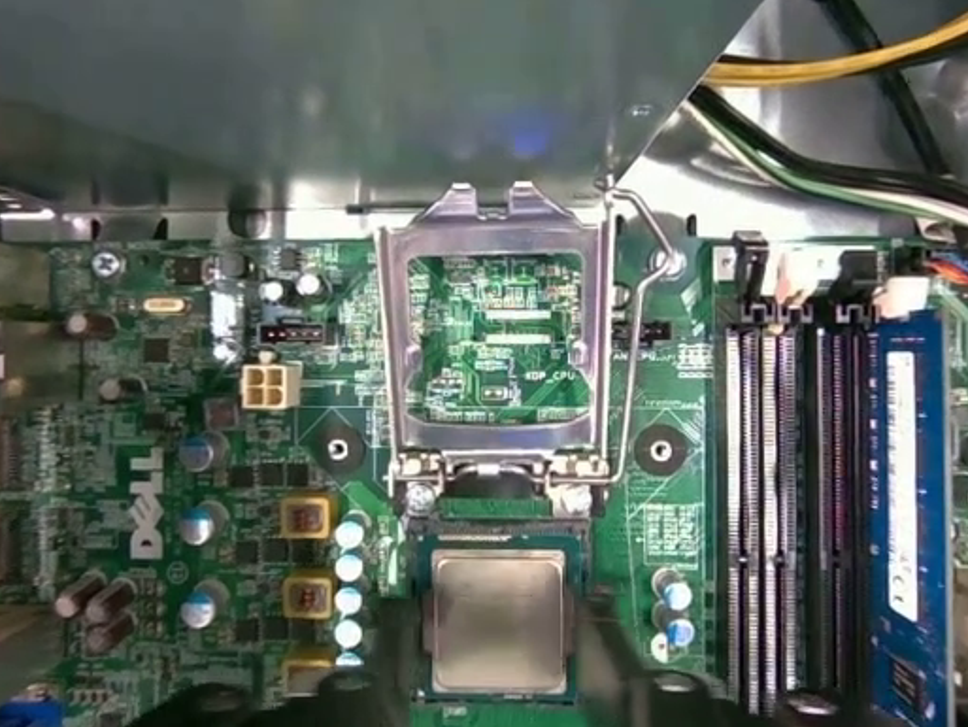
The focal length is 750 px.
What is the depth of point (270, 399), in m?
0.167
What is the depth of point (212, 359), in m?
0.178
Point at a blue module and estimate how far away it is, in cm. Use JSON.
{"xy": [902, 476], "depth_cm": 15.0}
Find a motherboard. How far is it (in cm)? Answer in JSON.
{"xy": [155, 440], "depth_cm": 17.8}
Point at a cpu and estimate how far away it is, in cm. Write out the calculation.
Pixel: (497, 622)
Opposite edges: (498, 548), (498, 695)
Apparent size = 695 − 548 = 147 px
Real size ≈ 3.4 cm
Distance from the camera = focal length × real size / apparent size = 750 × 3.4 / 147 = 17.3 cm
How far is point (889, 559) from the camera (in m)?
0.157
